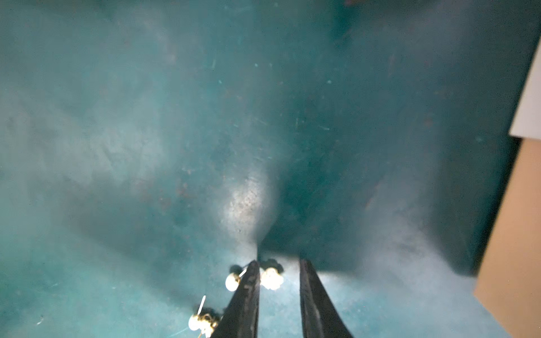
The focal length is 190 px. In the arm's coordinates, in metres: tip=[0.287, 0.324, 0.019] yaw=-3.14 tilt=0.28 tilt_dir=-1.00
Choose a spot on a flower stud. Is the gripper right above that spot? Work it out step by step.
Flower stud: at (272, 278)
Going straight down, the gripper lands at: (283, 262)
Gap right in the image ~ -0.005 m
Gap up in the image ~ -0.009 m
Image right, in the arm's axes = (cos(yaw), sin(yaw)) = (cos(-3.14), sin(-3.14)) = (-1.000, -0.002)
Image up, in the arm's axes = (-sin(yaw), cos(yaw)) = (0.002, -1.000)
Move = gap right * image right + gap up * image up = -0.005 * (-1.000, -0.002) + (-0.009) * (0.002, -1.000) = (0.005, 0.009) m
Goal = tip + move = (0.287, 0.324) + (0.005, 0.009) = (0.292, 0.333) m
Distance to move = sqrt(0.005**2 + 0.009**2) = 0.010 m
Lined up (within 0.02 m)? 0.010 < 0.02, so yes
